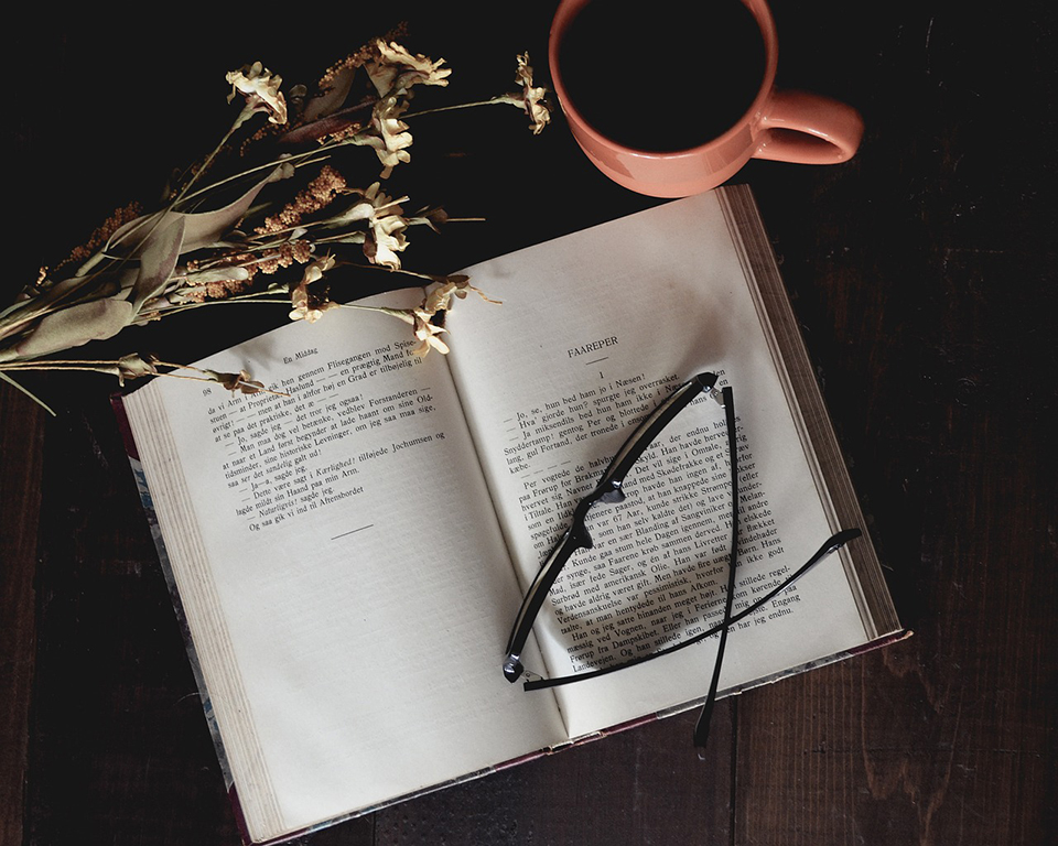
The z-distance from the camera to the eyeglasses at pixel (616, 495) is 51.1 cm.
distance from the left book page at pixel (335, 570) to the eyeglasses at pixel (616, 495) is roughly 11.4 cm
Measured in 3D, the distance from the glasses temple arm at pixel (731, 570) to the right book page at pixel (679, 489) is 3.7 cm.
